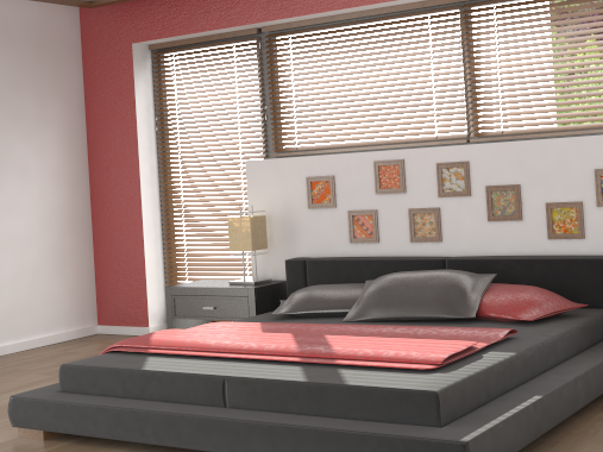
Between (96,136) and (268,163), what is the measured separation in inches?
63.3

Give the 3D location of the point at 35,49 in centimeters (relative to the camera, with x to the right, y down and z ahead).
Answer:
(-189, -125, 733)

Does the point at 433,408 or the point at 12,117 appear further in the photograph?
the point at 12,117

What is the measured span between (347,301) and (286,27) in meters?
2.14

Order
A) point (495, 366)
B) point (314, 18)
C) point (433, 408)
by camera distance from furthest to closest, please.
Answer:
1. point (314, 18)
2. point (495, 366)
3. point (433, 408)

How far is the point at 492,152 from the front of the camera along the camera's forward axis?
235 inches

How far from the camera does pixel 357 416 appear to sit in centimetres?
390

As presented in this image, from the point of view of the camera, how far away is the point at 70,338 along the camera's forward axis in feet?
24.8

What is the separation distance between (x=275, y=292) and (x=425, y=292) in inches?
55.4

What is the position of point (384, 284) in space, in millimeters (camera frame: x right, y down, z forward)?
(433, 305, 5569)

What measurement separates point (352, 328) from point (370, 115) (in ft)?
6.64

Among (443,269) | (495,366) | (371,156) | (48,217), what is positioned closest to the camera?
(495,366)

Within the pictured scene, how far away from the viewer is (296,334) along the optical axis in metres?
4.86

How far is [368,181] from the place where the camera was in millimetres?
6416

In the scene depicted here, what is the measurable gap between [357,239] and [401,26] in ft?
4.43

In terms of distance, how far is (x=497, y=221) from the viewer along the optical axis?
5998 millimetres

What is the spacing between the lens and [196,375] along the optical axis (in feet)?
14.1

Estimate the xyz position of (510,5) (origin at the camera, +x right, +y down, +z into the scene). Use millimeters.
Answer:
(1218, -1286, 6145)

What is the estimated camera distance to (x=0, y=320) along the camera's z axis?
277 inches

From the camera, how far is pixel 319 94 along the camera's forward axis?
6.86 m

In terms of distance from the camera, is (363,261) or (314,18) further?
(314,18)

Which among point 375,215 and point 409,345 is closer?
point 409,345

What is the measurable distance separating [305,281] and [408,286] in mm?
1135
